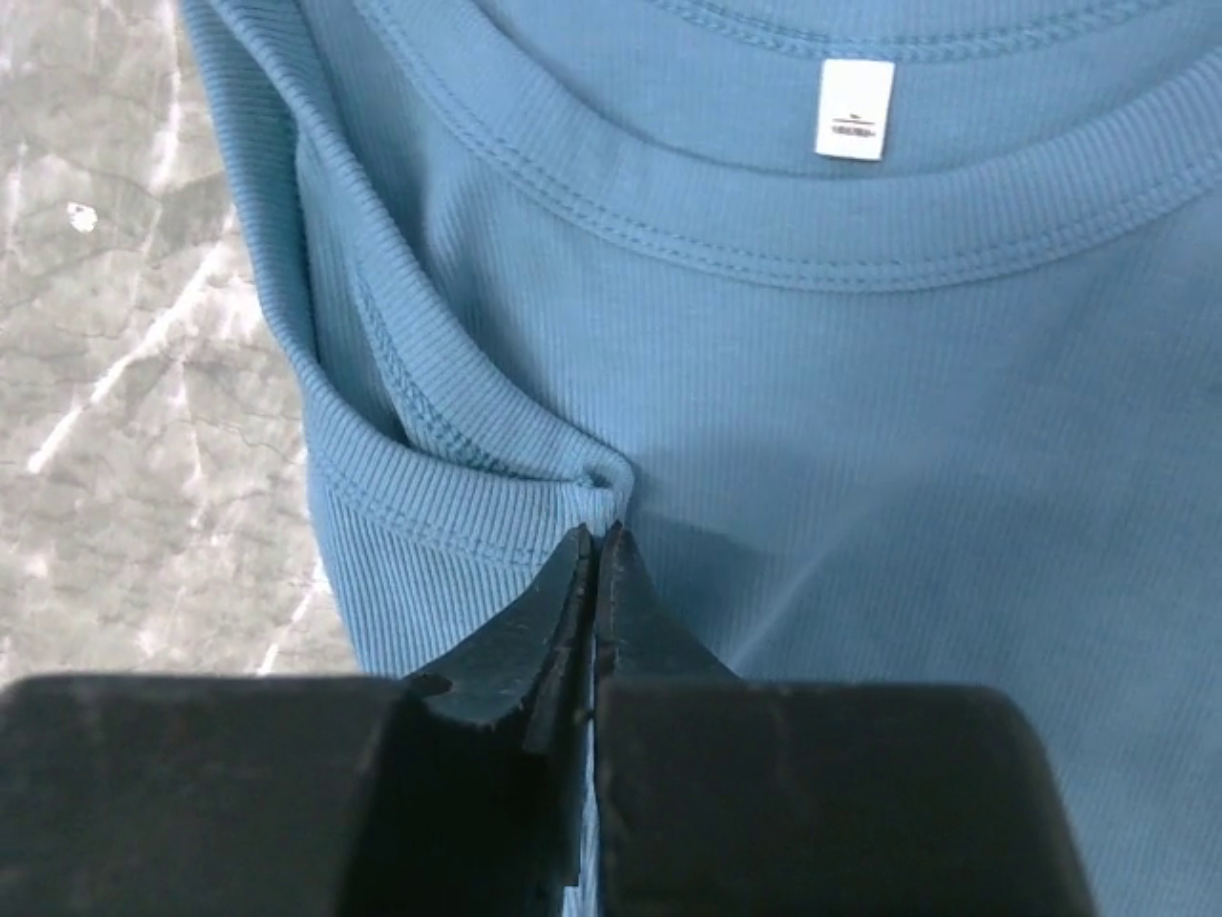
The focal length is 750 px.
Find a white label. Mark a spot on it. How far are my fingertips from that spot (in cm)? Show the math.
Where the fingertips would meet: at (599, 548), depth ≈ 14.9 cm
White label: at (854, 109), depth ≈ 13.2 cm
Forward = object depth − fingertip depth = 13.2 − 14.9 = -1.7 cm
Right of the fingertips ≈ 4.6 cm
Down from the fingertips ≈ -8.0 cm
Total distance = √(forward² + right² + down²) = √((-1.7)² + 4.6² + (-8.0)²) = 9.4 cm
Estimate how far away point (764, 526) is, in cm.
15.1
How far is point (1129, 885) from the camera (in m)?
0.15
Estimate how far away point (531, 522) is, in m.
0.15
